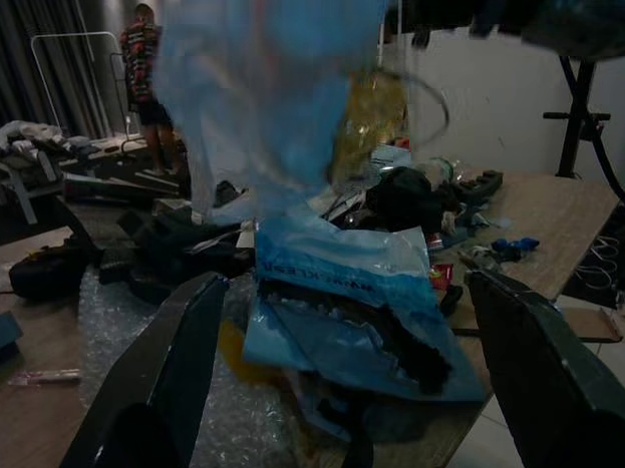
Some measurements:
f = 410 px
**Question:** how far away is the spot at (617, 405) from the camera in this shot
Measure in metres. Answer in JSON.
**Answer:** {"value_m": 0.064}

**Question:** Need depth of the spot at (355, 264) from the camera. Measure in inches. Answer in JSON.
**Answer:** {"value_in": 12.8}

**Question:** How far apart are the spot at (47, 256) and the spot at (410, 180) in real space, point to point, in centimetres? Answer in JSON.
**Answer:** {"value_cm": 44.0}

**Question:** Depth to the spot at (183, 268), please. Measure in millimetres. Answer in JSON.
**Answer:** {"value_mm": 362}

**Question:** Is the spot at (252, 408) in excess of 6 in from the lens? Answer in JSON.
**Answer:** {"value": true}

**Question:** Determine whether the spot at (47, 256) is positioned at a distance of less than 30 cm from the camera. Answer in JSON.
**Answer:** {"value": false}

